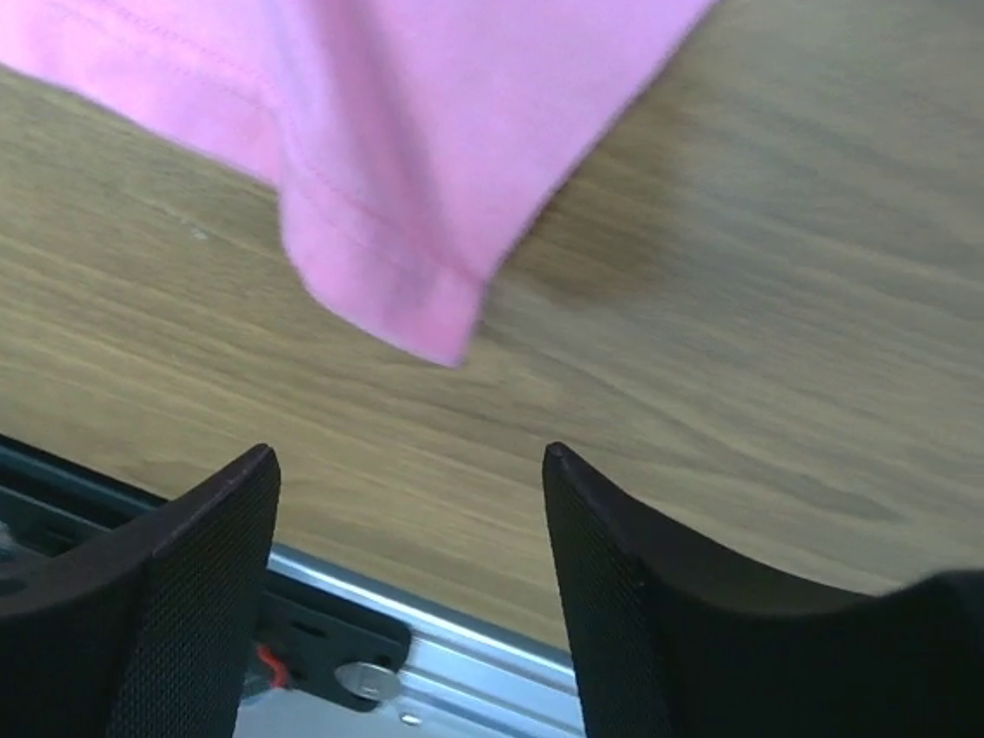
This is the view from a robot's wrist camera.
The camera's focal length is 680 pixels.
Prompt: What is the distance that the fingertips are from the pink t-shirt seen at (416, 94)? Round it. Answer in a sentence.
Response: The Euclidean distance from the gripper fingertips to the pink t-shirt is 8 cm.

